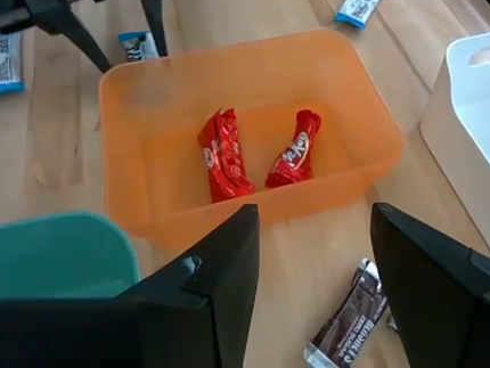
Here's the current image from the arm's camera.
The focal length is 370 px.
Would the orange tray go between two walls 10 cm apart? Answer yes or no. No.
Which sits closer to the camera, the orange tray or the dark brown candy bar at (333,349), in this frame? The dark brown candy bar.
